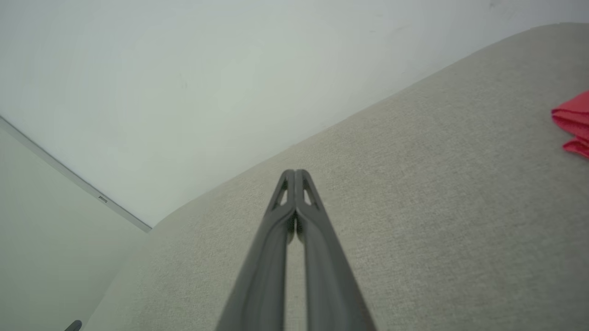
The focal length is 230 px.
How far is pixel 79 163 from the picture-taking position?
0.902 meters

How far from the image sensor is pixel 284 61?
1.869ft

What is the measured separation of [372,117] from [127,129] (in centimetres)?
80.0

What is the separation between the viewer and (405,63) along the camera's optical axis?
1.759ft

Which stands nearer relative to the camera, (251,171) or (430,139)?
(430,139)

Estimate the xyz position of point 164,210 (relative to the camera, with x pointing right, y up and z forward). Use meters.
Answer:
(-0.582, -0.213, 1.000)

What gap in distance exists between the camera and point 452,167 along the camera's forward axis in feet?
0.745

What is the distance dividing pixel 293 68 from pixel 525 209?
53.1cm

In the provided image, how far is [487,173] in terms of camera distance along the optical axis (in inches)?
7.95

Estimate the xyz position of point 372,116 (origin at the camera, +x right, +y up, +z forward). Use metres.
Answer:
(0.141, 0.086, 0.404)

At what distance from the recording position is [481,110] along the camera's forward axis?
260 millimetres

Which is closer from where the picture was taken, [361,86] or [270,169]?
[270,169]

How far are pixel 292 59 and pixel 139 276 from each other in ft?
1.978

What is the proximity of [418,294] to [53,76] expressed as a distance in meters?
1.074

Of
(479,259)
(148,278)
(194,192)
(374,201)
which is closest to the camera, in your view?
(479,259)

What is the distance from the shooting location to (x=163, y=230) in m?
0.602

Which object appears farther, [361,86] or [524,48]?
[361,86]

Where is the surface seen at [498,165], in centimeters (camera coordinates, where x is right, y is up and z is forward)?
(19.0, -0.2, 20.1)

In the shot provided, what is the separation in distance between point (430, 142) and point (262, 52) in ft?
1.506

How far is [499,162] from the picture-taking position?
202 millimetres

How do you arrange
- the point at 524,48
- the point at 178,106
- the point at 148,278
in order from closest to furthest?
1. the point at 524,48
2. the point at 148,278
3. the point at 178,106

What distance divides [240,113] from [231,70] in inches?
4.77

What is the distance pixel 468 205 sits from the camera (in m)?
0.192
